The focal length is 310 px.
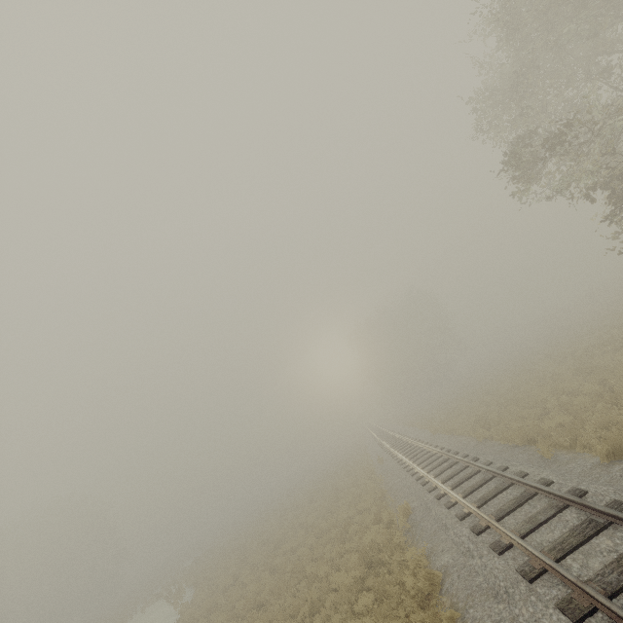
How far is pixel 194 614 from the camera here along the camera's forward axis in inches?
692

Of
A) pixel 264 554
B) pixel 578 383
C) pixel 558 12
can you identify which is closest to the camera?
pixel 558 12

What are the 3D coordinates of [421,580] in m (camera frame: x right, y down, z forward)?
(2.74, 6.67, 7.72)

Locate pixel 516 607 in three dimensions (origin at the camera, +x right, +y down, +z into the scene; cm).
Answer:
(365, 528, 555)

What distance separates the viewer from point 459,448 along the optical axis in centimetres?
1591

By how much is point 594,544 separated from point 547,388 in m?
13.2

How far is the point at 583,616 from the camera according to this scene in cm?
457

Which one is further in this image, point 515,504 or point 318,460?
point 318,460

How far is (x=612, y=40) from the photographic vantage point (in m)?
13.2

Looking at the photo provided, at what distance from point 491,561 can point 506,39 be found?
17483 mm

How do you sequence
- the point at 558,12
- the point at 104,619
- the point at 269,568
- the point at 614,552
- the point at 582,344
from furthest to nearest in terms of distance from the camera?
the point at 104,619 > the point at 582,344 > the point at 269,568 > the point at 558,12 > the point at 614,552

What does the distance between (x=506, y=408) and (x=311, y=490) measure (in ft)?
76.2

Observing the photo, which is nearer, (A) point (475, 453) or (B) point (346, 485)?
(A) point (475, 453)

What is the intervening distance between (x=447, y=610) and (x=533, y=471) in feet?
15.8

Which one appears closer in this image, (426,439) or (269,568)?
(269,568)

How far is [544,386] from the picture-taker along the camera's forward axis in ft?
57.5
